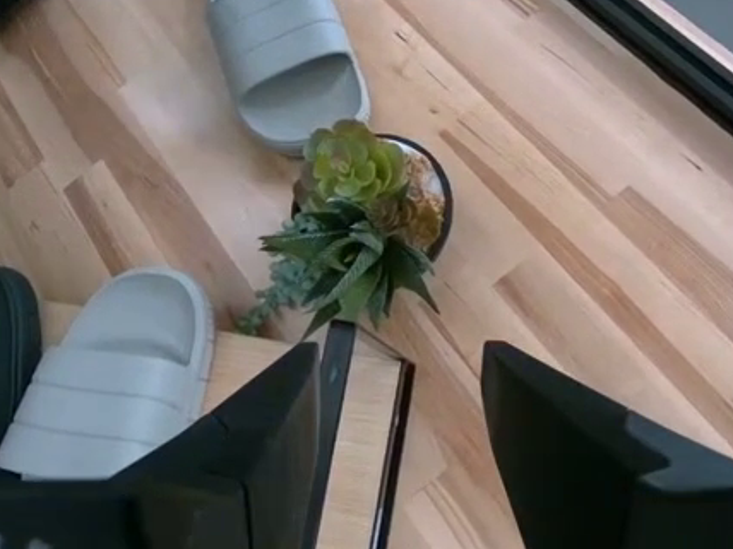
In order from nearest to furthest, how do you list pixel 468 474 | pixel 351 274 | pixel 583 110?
1. pixel 351 274
2. pixel 468 474
3. pixel 583 110

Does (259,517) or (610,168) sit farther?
(610,168)

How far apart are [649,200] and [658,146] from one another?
0.041m

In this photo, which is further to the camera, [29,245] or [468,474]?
[29,245]

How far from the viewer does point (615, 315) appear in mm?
362

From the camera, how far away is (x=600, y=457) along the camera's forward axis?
65 mm

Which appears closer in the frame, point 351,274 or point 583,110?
point 351,274

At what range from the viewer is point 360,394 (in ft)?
1.104

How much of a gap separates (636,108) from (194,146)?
0.342m

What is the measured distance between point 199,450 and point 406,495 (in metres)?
0.324

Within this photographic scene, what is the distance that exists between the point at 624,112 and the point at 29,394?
0.428 m

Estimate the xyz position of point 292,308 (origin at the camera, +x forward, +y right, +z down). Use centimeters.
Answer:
(40.2, -5.4, 2.5)

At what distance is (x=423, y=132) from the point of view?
421 millimetres

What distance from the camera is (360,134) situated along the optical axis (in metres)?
0.342

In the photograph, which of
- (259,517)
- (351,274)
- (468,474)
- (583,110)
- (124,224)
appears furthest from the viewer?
(124,224)

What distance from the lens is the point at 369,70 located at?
0.444 metres

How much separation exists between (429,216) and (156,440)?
0.647ft

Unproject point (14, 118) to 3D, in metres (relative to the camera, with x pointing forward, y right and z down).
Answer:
(0.510, -0.332, -0.147)

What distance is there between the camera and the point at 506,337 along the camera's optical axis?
1.220ft

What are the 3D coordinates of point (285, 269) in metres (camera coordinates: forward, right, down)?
(0.374, -0.055, -0.004)

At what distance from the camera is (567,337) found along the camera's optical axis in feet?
1.195

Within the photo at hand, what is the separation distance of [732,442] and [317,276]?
10.45 inches

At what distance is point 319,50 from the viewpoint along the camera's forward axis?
397 millimetres
